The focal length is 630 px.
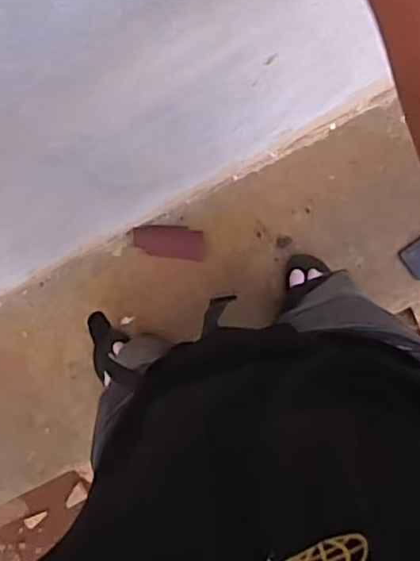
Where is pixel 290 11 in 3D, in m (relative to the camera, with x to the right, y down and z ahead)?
(0.078, -0.262, 0.610)

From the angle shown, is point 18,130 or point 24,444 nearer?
point 18,130

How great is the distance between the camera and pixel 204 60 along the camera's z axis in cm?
62.0

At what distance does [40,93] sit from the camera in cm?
50.1

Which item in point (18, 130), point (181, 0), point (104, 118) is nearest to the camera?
point (181, 0)

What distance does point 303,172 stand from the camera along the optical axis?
1508mm

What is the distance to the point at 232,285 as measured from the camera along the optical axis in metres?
1.55

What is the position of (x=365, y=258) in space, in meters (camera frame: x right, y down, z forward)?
(0.370, -0.055, 1.540)

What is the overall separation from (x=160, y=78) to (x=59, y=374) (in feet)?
3.78

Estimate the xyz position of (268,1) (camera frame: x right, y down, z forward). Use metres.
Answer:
(0.052, -0.249, 0.557)

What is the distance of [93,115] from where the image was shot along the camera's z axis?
60.8 centimetres

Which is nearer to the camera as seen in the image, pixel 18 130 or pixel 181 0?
pixel 181 0

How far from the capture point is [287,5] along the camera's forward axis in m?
0.59

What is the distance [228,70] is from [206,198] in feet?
2.75

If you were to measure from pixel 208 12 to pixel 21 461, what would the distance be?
1.41m

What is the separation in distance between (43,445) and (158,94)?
1.22m

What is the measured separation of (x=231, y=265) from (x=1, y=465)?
0.80 metres

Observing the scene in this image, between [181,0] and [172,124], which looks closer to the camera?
[181,0]

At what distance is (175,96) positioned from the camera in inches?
26.75

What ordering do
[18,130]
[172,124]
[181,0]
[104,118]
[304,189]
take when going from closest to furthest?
[181,0]
[18,130]
[104,118]
[172,124]
[304,189]

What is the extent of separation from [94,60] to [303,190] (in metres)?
1.08

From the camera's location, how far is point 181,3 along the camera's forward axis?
46.1 cm

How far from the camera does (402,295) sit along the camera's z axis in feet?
5.02
